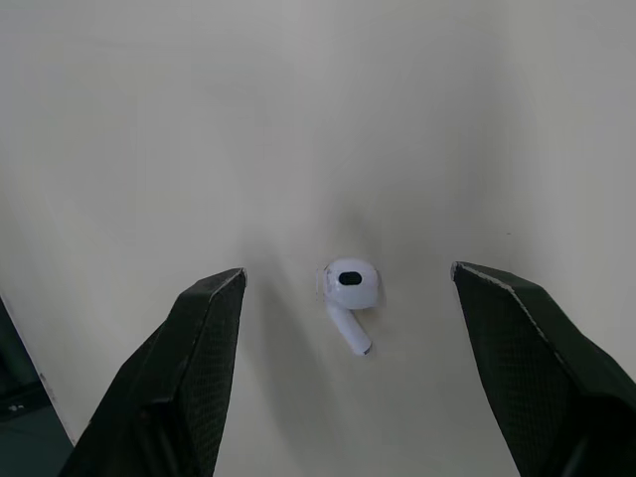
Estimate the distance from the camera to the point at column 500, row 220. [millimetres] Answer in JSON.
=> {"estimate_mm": 113}
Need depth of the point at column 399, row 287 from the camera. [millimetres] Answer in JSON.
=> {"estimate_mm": 115}
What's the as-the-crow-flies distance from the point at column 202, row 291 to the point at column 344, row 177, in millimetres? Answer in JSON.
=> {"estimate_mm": 54}
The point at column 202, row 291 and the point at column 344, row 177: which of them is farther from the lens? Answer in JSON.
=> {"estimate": "point at column 344, row 177"}
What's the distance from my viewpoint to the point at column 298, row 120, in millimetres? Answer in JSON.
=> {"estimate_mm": 109}
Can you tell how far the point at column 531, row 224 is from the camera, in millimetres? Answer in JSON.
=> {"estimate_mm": 114}
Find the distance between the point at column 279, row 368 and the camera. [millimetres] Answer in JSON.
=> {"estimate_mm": 123}
